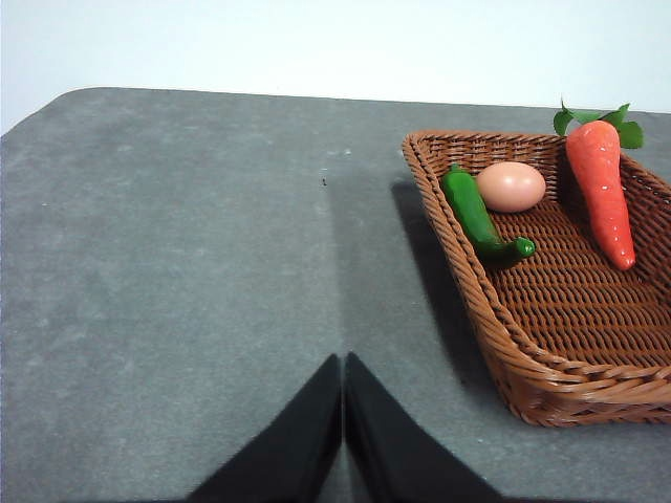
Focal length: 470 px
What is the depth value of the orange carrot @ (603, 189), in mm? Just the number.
382

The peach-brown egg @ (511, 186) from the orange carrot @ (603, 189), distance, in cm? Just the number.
6.9

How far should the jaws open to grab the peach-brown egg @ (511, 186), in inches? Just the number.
2.2

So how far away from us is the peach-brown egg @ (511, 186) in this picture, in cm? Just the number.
40.2

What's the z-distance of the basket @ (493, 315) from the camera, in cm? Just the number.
23.0

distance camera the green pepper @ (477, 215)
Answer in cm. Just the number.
36.4

